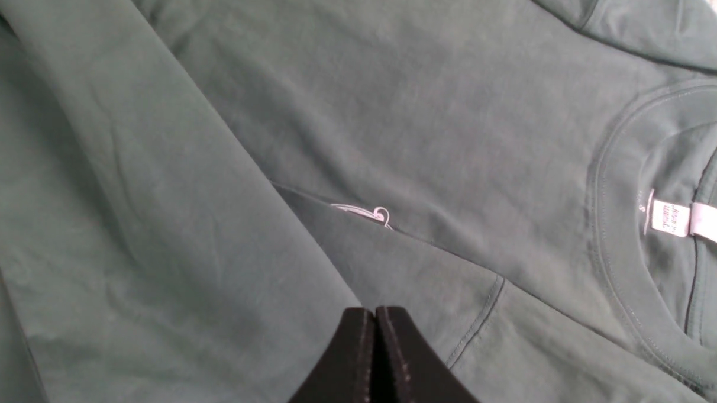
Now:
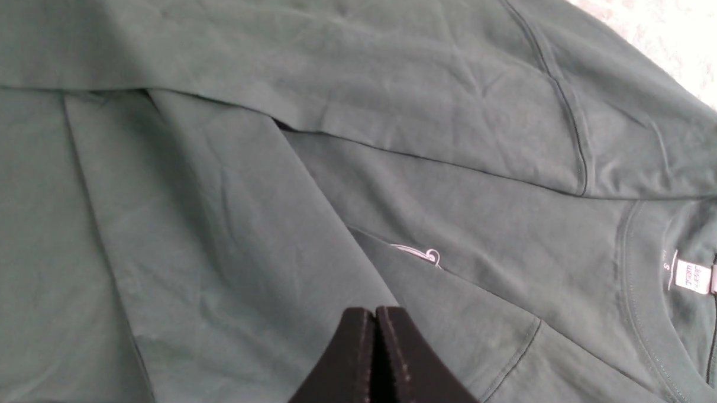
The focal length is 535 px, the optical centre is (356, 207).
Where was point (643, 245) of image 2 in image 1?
[617, 186]
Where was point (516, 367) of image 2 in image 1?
[478, 333]
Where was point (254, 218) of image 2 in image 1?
[159, 186]
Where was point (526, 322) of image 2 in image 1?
[488, 283]
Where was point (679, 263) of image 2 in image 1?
[655, 203]
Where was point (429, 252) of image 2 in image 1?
[377, 210]
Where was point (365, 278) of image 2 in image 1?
[300, 250]
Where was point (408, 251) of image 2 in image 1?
[352, 211]
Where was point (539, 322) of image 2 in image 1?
[502, 281]
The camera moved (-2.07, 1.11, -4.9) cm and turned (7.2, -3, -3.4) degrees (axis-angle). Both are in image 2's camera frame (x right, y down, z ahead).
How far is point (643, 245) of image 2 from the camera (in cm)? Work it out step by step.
Match in image 1: (617, 186)
Lens distortion: small
Without the rotation = (617, 186) rotated by (-7.2, 3, 3.4) degrees = (653, 271)
Parallax in y = 271 - 245 = 26 px
Pixels from centre = 271 - 207 = 64 px
Depth = (focal length × move down - pixels from centre × move ahead) / parallax = (535 × 1.11 - 64 × (-4.9)) / 26 = (593.85 - (-313.6)) / 26 = 907.45 / 26 = 34.9 cm
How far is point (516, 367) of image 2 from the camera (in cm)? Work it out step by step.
Match in image 1: (478, 333)
Lens distortion: small
Without the rotation = (478, 333) rotated by (-7.2, 3, 3.4) degrees = (503, 417)
Parallax in y = 417 - 367 = 50 px
Pixels from centre = 417 - 207 = 210 px
Depth = (focal length × move down - pixels from centre × move ahead) / parallax = (535 × 1.11 - 210 × (-4.9)) / 50 = (593.85 - (-1029)) / 50 = 1622.85 / 50 = 32.5 cm
